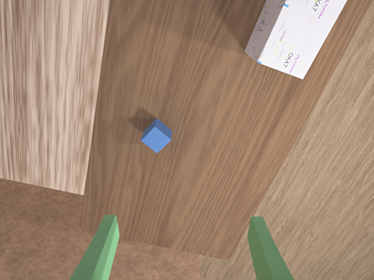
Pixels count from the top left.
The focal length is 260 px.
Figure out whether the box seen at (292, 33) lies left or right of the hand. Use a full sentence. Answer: Relative to the end effector, the box seen at (292, 33) falls on the right.
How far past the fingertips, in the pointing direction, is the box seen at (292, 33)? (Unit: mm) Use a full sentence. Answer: Ignoring sideways offset, the box seen at (292, 33) is ahead of the fingertips along the gripper's axis by 221 mm.
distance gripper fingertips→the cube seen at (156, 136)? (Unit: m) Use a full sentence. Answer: The distance from the fingertips to the cube seen at (156, 136) is 0.285 m.
